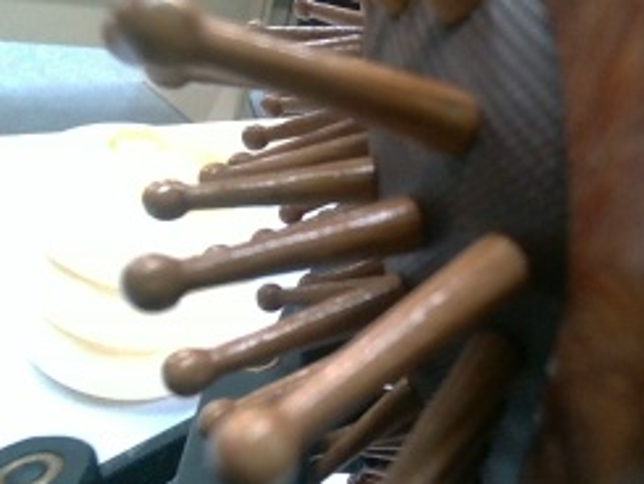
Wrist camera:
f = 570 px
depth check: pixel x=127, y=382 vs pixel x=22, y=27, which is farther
Pixel x=22, y=27 is further.
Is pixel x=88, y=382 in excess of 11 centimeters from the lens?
Yes.
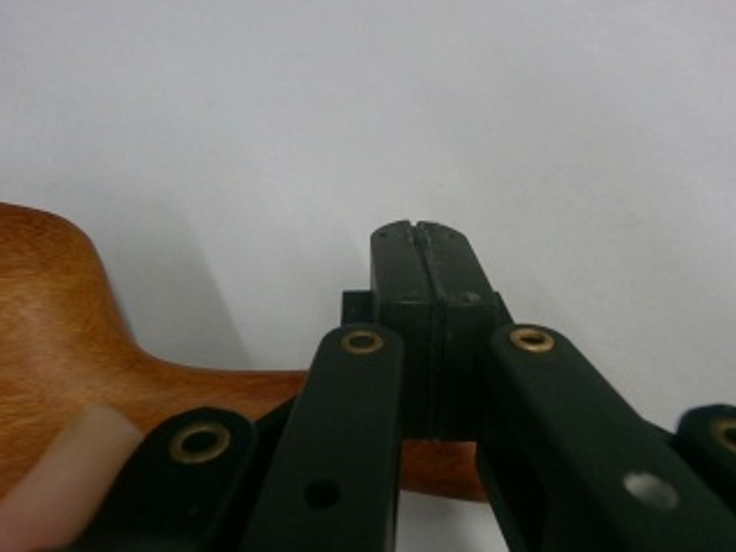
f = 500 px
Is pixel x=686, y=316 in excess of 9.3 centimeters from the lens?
Yes.
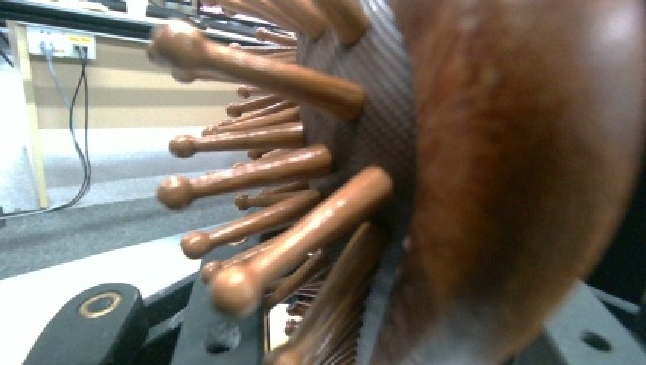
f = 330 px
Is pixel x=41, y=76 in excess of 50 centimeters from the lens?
Yes.
